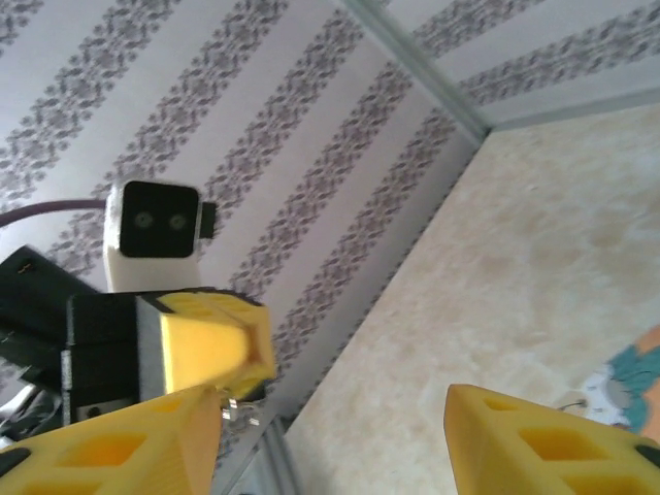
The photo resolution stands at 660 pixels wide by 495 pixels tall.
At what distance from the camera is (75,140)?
2.098 feet

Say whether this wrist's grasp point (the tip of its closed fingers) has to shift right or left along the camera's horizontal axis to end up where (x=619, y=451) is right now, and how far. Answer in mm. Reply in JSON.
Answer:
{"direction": "right", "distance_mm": 45}

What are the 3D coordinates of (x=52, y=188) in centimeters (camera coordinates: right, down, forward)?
(-44.1, -10.1, 63.6)

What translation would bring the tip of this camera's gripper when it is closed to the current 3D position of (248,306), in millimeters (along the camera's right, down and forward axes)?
(-40, -9, 100)

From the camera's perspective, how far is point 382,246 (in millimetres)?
839

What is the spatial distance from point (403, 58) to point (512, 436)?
82.9 cm

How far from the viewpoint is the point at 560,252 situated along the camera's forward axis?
0.493 m

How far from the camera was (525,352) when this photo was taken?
452 millimetres

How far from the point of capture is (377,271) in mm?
843

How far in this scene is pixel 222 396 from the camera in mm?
178

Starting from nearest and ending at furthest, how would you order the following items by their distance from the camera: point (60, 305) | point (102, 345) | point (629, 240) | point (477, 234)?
1. point (102, 345)
2. point (60, 305)
3. point (629, 240)
4. point (477, 234)

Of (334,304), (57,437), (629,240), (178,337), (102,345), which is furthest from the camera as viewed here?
(334,304)

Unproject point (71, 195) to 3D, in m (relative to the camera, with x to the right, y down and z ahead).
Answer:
(-0.416, -0.091, 0.647)

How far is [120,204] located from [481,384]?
430 mm

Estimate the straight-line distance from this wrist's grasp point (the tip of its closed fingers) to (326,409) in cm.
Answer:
64.3

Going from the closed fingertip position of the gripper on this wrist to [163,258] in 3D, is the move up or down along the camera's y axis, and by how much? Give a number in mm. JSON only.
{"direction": "up", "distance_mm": 32}

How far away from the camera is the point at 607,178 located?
499 millimetres

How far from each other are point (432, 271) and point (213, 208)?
1.657 feet

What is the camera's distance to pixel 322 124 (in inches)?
30.12

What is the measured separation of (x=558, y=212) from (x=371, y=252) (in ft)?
1.231

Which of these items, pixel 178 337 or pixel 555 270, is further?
pixel 555 270

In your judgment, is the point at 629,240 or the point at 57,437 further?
the point at 629,240

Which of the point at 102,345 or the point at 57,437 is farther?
the point at 102,345

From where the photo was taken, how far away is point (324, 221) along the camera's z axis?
31.30 inches

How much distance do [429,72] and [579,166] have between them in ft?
1.210

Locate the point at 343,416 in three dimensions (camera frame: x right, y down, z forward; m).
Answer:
(0.022, 0.261, 0.643)

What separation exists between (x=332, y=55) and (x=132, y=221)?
25.71 inches
